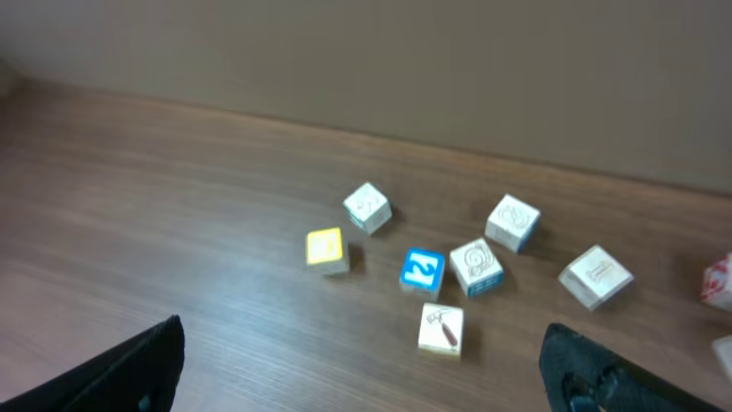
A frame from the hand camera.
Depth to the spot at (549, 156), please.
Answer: roughly 346 millimetres
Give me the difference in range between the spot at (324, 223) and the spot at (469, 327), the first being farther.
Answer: roughly 72 millimetres
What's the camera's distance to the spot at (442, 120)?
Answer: roughly 357 millimetres
